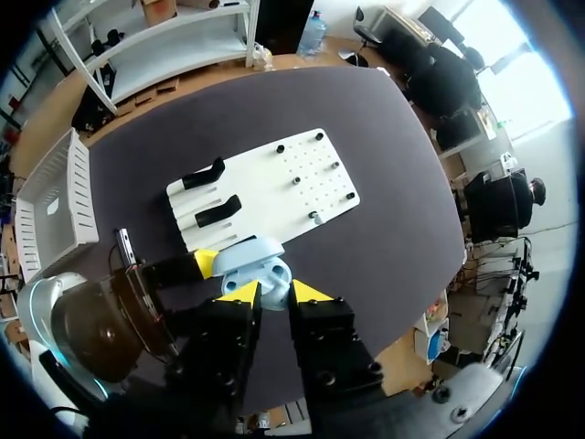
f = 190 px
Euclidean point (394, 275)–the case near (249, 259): 349mm
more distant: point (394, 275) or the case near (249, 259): point (394, 275)
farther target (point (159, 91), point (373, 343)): point (159, 91)
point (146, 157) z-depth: 277mm
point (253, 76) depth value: 341mm
